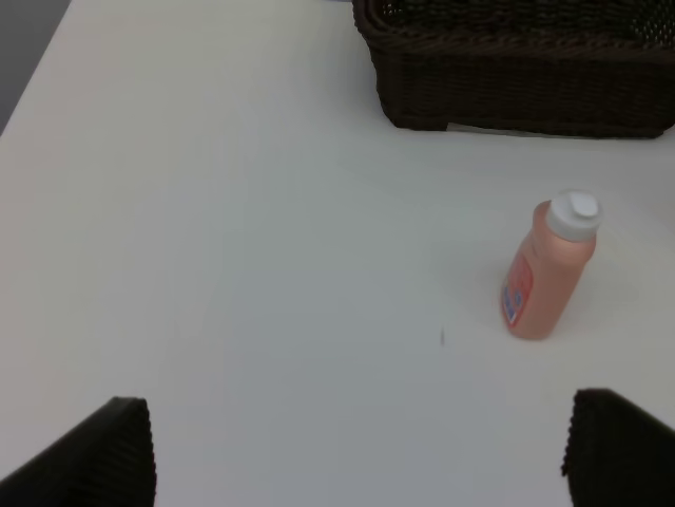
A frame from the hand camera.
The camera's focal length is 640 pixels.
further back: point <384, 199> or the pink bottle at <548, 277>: point <384, 199>
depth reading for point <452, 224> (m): 0.472
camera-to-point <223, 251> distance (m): 0.452
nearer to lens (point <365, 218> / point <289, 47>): point <365, 218>
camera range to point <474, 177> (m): 0.502
